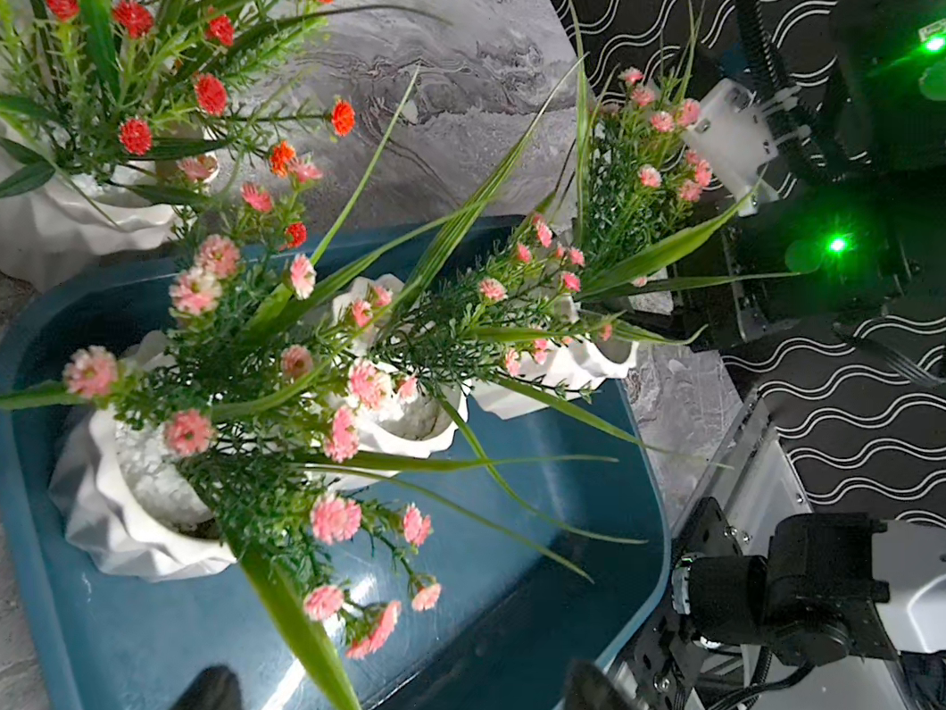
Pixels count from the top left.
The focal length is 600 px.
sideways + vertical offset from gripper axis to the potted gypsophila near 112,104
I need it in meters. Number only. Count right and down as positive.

-0.088, -0.073

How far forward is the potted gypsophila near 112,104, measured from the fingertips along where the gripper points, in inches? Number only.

5.1

